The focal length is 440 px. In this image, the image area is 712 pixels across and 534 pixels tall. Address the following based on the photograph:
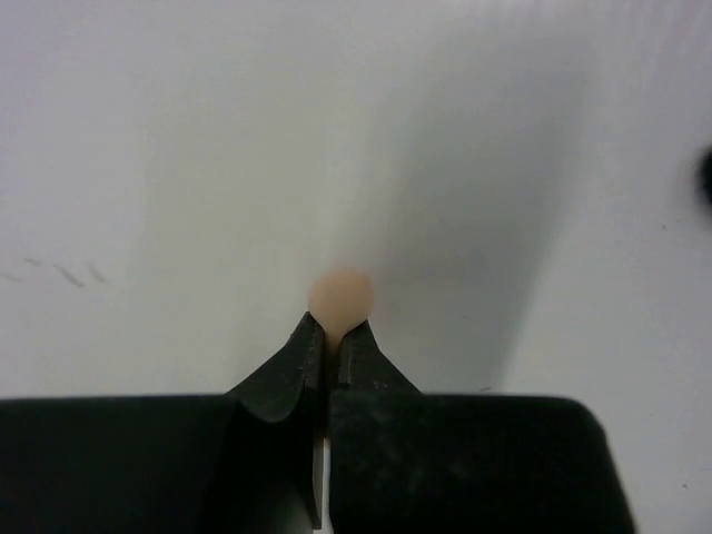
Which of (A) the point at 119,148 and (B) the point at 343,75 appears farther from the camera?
(A) the point at 119,148

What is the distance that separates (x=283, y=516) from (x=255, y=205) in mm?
125

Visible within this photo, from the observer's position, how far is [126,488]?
0.030 m

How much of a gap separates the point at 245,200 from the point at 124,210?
6.0cm

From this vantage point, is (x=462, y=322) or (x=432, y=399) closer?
(x=432, y=399)

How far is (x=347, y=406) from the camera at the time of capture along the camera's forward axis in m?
0.035

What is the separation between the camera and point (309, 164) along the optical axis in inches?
6.06

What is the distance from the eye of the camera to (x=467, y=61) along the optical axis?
127 mm

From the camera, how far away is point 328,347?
0.110 metres

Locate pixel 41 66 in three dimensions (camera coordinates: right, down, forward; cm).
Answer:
(-12.3, -7.7, 16.6)

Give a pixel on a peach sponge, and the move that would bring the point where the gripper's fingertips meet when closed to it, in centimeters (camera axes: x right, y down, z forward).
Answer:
(340, 294), offset (0.0, -0.9, 1.3)

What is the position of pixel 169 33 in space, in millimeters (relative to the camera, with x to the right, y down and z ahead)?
(-65, -80, 148)

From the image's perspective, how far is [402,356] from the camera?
17.9cm

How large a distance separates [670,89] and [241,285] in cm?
16.1

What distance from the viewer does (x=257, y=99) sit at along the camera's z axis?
14.9cm

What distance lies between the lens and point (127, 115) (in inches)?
6.51

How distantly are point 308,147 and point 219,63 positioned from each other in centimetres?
4.1

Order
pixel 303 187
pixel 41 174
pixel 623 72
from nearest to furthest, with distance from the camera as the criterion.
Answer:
pixel 623 72, pixel 303 187, pixel 41 174
